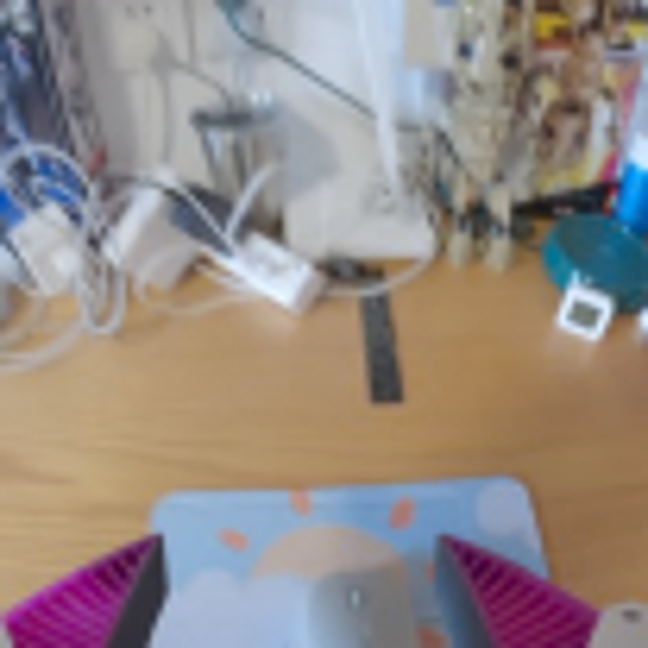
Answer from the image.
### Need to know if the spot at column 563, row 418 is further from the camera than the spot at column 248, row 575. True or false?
true

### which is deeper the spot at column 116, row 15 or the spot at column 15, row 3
the spot at column 116, row 15

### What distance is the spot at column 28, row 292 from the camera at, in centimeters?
55.0 cm

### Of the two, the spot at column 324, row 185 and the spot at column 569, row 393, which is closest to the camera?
the spot at column 569, row 393

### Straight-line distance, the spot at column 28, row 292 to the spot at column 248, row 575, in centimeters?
40.4 cm

